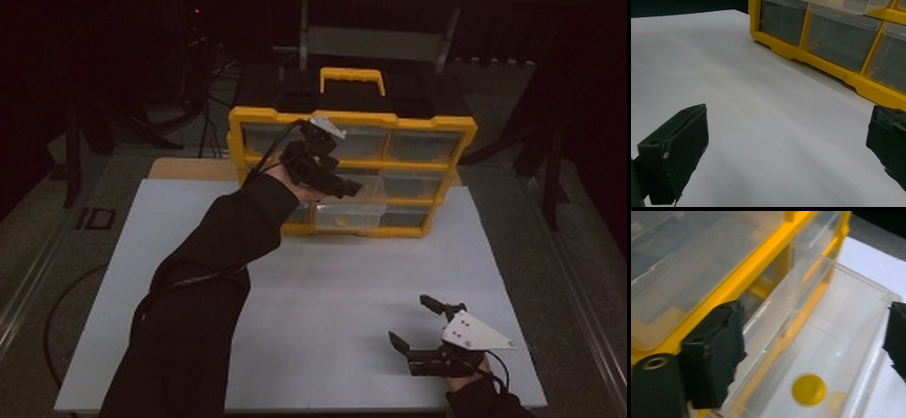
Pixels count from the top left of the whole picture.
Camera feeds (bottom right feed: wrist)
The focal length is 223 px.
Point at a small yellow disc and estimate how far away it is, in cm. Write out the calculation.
Pixel: (809, 389)
Edges: (808, 374), (808, 406)
Size in the image = 406 - 374 = 32 px
Physical size: about 2.4 cm
Depth = focal length * physical size / size in the image = 223 * 2.4 / 32 = 16.7 cm
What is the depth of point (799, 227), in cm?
15.9
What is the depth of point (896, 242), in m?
1.373
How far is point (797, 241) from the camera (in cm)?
16.8
